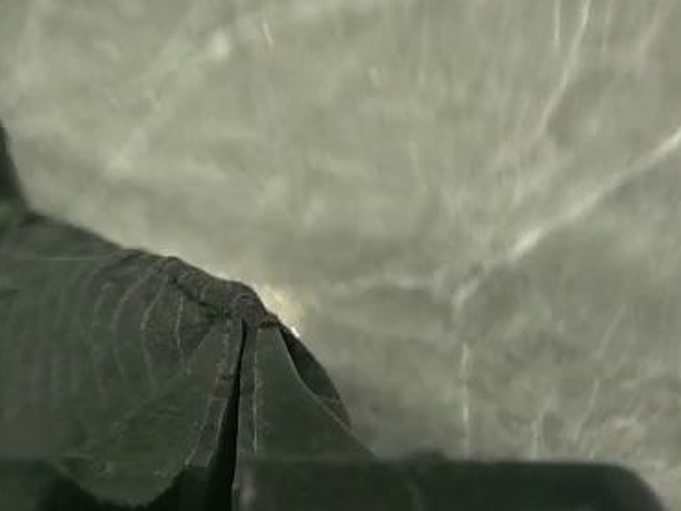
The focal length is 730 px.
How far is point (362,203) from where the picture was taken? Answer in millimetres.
around 411 mm
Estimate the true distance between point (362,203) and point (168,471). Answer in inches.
around 13.5 in
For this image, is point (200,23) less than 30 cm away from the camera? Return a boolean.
false
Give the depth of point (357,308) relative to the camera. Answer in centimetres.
around 39.7 cm
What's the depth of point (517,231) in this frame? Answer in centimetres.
around 39.4 cm
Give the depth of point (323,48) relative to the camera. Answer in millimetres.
around 438 mm
